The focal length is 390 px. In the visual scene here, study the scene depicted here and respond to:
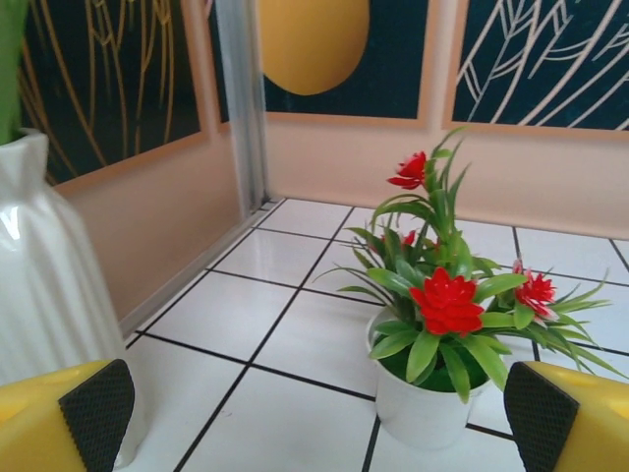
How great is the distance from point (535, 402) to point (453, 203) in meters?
0.134

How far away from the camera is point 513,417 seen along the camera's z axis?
90 millimetres

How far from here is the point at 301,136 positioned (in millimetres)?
557

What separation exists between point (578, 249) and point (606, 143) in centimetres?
12.6

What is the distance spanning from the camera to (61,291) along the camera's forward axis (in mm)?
163

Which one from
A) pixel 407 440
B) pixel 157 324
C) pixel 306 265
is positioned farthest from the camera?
pixel 306 265

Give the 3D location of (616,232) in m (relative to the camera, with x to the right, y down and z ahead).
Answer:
(0.365, -0.007, 0.462)

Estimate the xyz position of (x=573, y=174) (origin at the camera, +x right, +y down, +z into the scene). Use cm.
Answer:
(30.7, -7.5, 45.3)

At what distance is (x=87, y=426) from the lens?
0.256 feet

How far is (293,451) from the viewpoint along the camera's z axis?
224 mm

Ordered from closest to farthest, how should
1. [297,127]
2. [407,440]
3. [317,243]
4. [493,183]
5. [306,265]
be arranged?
[407,440] < [306,265] < [317,243] < [493,183] < [297,127]

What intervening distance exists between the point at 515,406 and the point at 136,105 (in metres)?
0.409

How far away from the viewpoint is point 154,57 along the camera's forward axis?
1.307ft

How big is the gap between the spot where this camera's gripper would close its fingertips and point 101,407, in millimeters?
48

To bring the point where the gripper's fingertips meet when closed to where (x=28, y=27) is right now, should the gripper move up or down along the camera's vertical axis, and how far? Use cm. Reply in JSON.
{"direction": "up", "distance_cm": 18.9}

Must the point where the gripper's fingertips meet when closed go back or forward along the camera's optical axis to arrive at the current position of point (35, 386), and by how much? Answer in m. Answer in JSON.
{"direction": "back", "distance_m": 0.018}

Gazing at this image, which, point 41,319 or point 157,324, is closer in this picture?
point 41,319

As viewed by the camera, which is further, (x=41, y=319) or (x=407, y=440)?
(x=407, y=440)

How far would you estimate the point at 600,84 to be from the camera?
40.9cm

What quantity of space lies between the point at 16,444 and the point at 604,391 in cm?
10.3

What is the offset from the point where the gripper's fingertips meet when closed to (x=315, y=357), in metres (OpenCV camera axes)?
(0.001, 0.055, 0.196)

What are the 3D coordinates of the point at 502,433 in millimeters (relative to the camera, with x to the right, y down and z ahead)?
(114, 117, 231)

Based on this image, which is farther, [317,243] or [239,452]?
[317,243]

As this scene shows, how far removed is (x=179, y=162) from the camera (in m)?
0.454

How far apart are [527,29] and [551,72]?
5.3 cm

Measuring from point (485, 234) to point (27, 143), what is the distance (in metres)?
0.435

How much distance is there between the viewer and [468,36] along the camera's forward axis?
434mm
